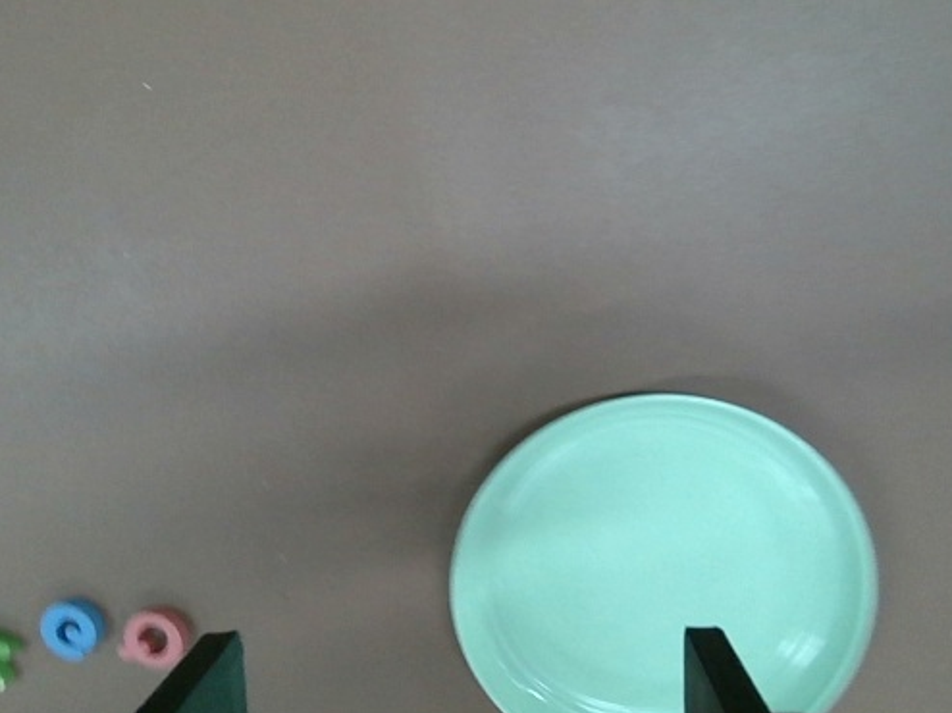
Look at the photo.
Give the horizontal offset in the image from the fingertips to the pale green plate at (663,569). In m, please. 0.088 m right
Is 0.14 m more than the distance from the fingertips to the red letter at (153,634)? no
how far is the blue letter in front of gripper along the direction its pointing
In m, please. approximately 0.232 m
